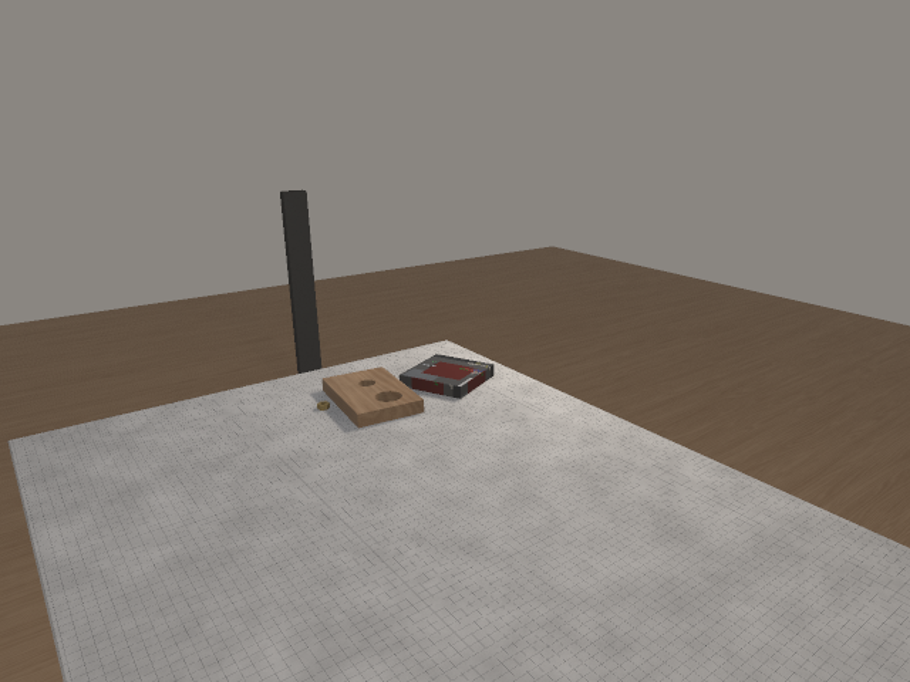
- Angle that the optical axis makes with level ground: 18 degrees
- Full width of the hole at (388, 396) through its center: 4 cm
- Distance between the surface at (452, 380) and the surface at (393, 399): 10 cm
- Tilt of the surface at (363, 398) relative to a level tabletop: 0 degrees
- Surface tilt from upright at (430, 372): 89 degrees
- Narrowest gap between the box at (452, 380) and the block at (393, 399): 1 cm
